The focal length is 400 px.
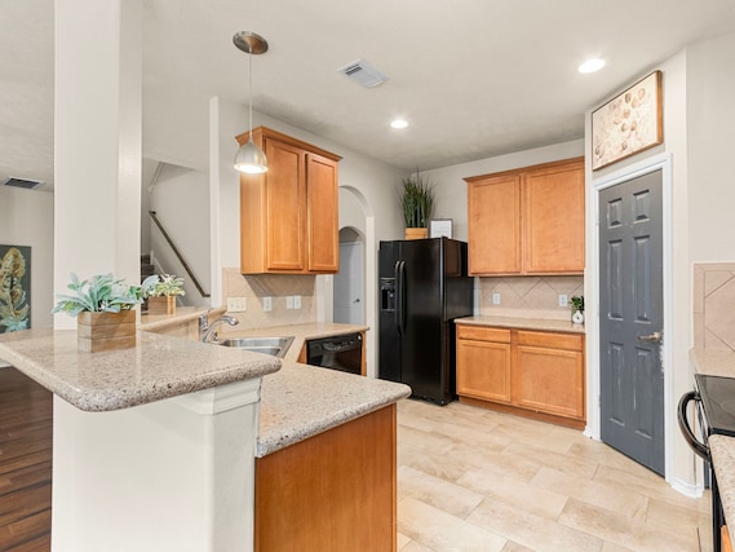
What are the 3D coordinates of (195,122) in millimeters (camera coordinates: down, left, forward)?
(-1362, 1519, 3549)

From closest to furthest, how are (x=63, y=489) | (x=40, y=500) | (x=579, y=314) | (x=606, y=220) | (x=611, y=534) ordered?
(x=63, y=489)
(x=611, y=534)
(x=40, y=500)
(x=606, y=220)
(x=579, y=314)

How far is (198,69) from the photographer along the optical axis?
263cm

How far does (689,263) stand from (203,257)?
567 centimetres

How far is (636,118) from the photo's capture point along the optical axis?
2649 millimetres

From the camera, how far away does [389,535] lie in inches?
48.7

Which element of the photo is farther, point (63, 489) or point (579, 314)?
point (579, 314)

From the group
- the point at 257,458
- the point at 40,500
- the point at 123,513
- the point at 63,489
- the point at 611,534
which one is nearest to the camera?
the point at 257,458

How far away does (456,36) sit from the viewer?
2280 mm

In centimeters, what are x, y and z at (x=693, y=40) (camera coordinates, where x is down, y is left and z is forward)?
(-136, -188, 225)

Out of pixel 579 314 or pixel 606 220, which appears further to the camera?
pixel 579 314

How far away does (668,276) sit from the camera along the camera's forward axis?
2436 millimetres

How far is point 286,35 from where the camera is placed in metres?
2.28

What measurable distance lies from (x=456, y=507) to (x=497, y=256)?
250cm

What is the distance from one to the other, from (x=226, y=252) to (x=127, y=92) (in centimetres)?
162

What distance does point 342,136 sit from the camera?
3.86 metres

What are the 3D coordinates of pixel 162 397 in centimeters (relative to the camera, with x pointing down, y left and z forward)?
(21, 35, 69)

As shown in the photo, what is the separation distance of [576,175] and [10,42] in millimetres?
4150

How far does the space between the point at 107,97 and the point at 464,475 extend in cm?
279

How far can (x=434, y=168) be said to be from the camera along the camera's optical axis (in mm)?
4901

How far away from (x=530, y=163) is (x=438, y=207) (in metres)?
1.15

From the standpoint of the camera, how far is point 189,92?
2953 millimetres
